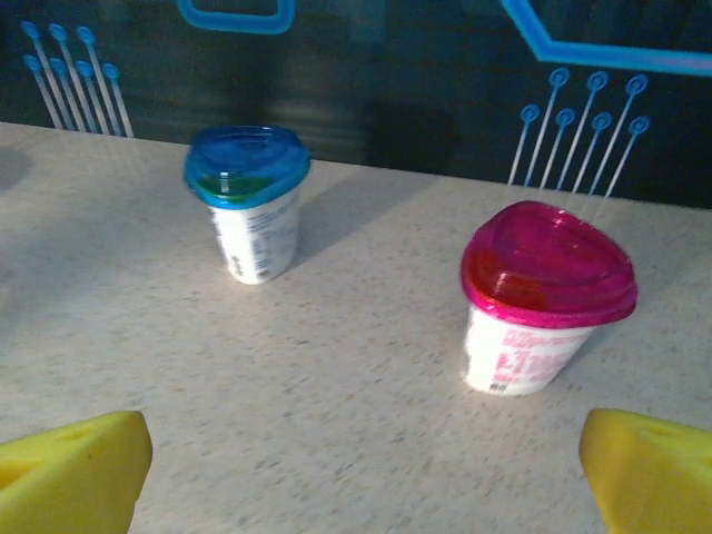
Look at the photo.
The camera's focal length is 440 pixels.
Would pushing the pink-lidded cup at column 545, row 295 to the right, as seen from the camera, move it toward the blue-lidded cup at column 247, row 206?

no

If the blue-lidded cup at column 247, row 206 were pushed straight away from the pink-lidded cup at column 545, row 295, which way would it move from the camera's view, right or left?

left

